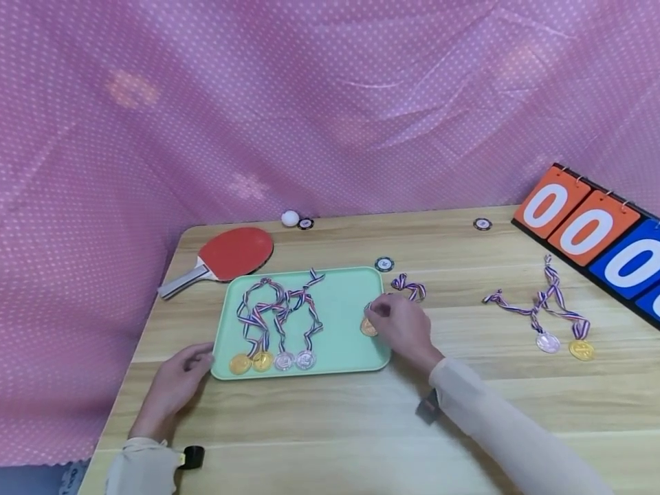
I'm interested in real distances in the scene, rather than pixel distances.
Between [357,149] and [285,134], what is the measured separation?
13.1cm

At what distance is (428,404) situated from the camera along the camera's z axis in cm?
44.9

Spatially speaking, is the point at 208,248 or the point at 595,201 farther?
the point at 208,248

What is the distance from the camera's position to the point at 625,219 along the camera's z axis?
51.1 centimetres

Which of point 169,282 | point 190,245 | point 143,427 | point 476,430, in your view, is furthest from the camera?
point 190,245

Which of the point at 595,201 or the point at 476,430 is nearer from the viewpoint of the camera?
the point at 476,430

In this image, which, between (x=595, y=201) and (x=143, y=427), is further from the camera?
(x=595, y=201)

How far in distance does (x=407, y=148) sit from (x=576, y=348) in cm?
47.2

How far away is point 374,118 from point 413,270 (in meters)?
0.321

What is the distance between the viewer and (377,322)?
0.525 m

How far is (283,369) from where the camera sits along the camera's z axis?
561 mm

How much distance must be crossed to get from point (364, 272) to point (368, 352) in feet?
0.590

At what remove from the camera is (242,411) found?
531mm

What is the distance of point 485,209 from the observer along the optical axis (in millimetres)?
745

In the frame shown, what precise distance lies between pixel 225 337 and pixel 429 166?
52.0 cm

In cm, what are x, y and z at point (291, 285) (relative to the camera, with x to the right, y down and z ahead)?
(-7.6, 8.2, 66.0)

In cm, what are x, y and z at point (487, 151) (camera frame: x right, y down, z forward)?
(30.0, -20.3, 61.0)

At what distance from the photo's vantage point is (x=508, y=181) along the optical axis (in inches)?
27.00

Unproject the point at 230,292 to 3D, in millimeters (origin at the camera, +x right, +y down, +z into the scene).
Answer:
(-195, 98, 668)

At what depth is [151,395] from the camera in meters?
0.492

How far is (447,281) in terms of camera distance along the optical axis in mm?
621

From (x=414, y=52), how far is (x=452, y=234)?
0.399 m

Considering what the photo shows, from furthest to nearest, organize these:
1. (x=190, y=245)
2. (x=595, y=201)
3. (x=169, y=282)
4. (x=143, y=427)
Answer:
(x=190, y=245) > (x=169, y=282) > (x=595, y=201) > (x=143, y=427)
